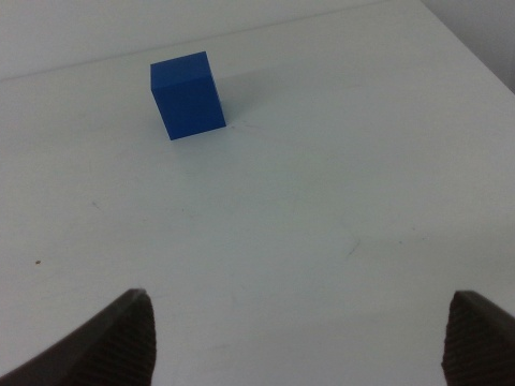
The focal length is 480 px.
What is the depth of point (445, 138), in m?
0.365
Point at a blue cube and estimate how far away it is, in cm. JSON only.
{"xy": [187, 95], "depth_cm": 41.0}
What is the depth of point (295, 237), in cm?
31.2
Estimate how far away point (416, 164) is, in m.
0.347
